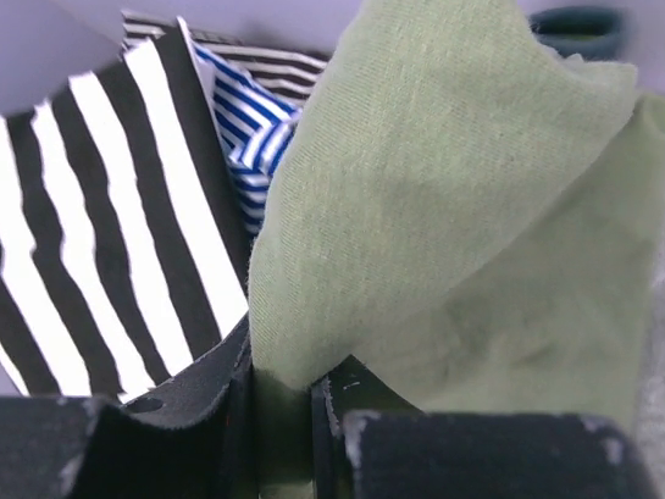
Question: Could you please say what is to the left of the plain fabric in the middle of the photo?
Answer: Black-and-white striped fabric is to its left, along with some blue-and-white striped fabric.

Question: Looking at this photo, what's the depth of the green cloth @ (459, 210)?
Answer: 10 centimetres

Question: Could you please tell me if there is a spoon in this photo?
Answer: No, there is no spoon in view.

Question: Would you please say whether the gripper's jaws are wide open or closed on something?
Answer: The gripper's jaws are closed on something.

